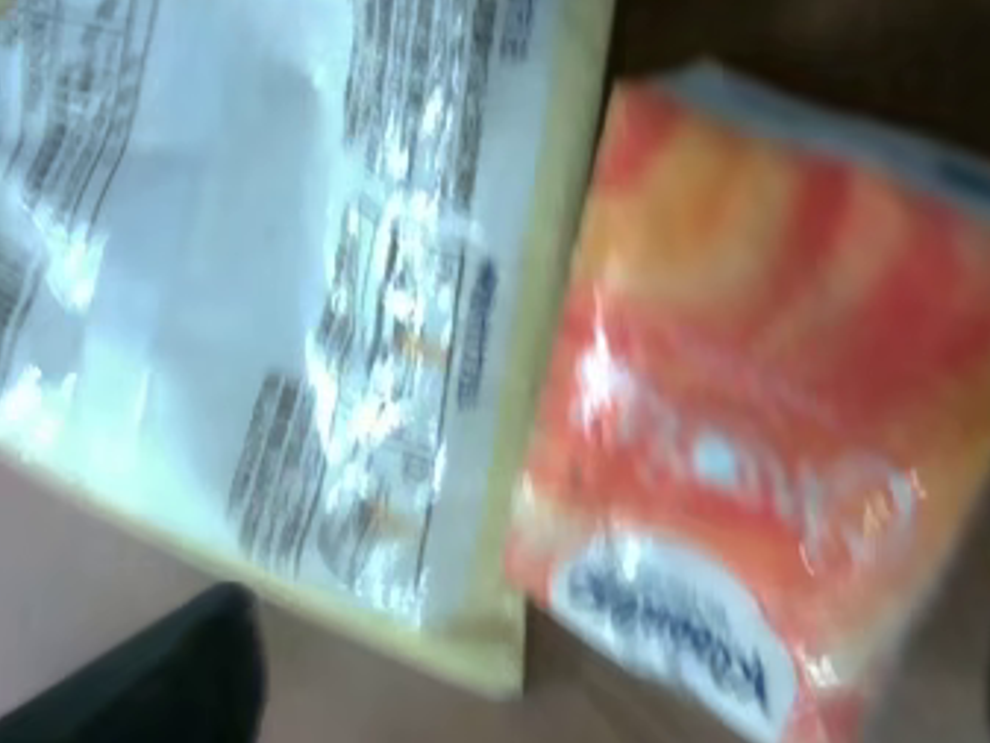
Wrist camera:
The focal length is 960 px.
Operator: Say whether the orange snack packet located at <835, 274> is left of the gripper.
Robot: No.
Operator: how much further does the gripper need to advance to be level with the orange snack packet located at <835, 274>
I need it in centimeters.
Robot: 1.6 centimeters.
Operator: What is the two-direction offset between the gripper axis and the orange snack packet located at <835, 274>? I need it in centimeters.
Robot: Right 2.2 centimeters, then up 3.2 centimeters.
